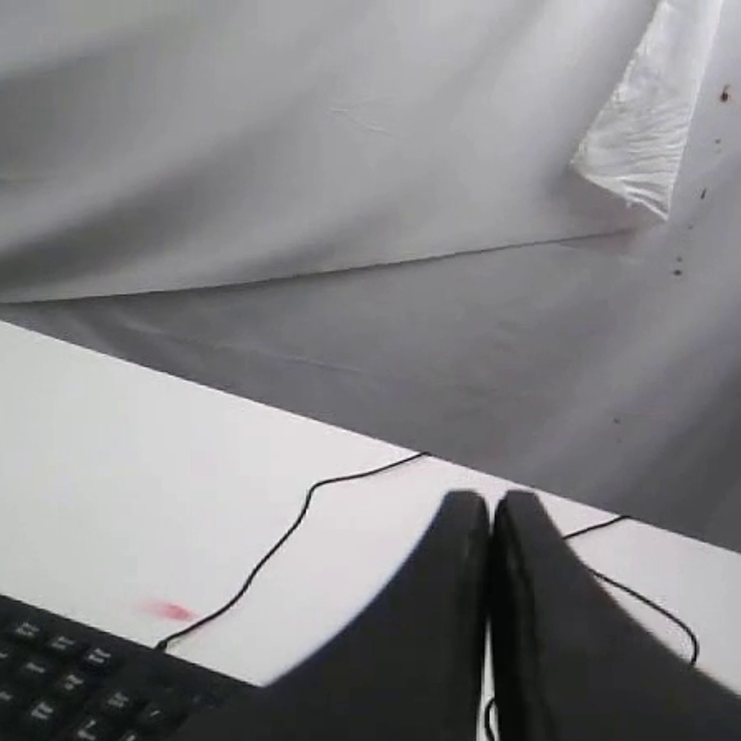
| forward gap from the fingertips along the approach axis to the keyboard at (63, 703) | 18.9 centimeters |
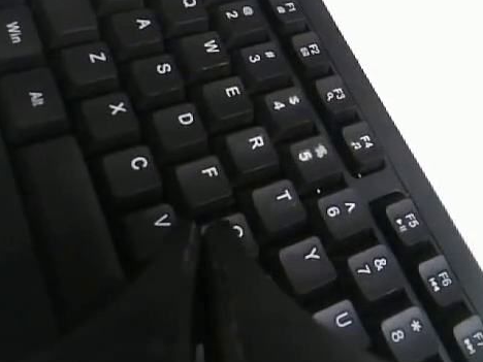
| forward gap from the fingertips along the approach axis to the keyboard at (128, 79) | 5.8 centimeters |
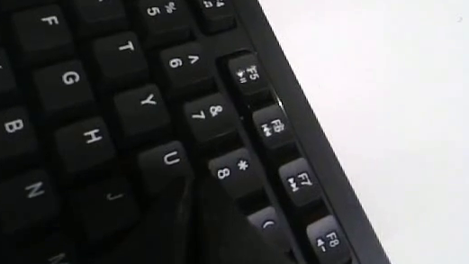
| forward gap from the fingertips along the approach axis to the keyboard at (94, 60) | 3.2 centimeters |
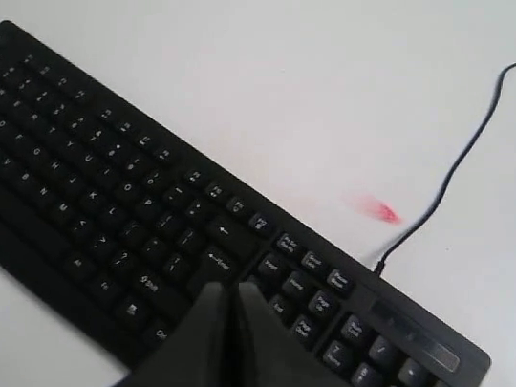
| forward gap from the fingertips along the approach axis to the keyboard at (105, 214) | 19.7 centimeters |
